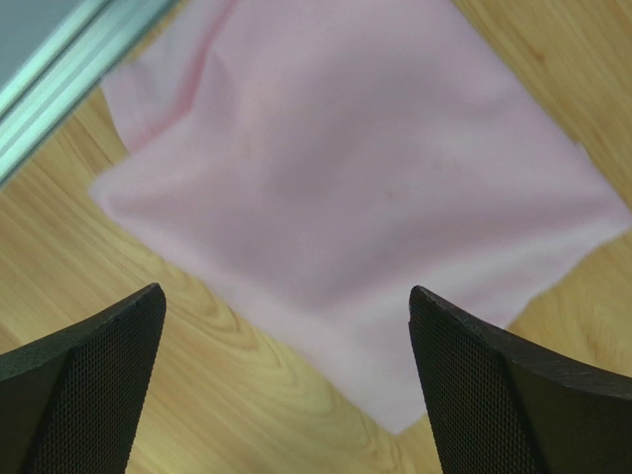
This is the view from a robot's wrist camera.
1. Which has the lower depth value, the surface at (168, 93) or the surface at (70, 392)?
the surface at (70, 392)
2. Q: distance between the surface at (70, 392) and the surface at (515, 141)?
25.4 cm
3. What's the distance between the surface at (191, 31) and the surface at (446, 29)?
14.0 cm
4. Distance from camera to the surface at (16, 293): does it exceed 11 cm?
yes
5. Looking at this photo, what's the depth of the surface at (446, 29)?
23.9 cm
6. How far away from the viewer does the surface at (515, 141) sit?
25.5 cm
